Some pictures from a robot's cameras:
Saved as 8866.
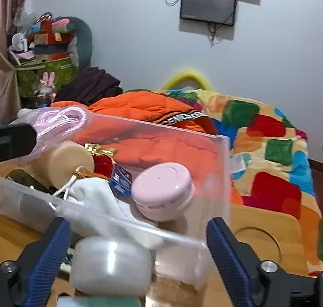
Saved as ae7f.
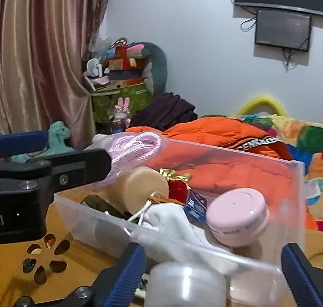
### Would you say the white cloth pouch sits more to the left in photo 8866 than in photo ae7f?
yes

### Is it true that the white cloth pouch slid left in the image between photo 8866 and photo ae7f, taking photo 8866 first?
no

